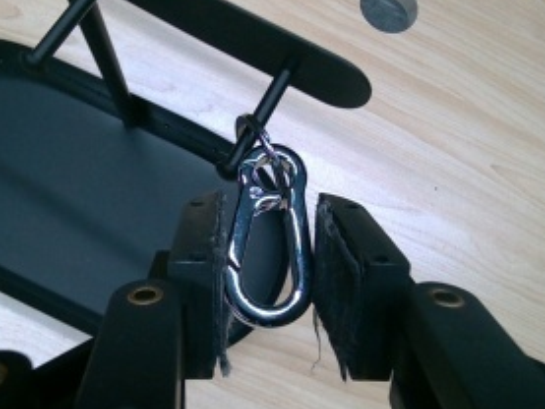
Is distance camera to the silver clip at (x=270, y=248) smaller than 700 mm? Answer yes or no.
Yes
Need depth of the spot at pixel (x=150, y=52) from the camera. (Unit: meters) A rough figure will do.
0.33 m
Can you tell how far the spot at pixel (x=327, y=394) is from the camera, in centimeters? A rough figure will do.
30 cm
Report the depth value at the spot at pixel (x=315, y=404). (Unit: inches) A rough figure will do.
12 in
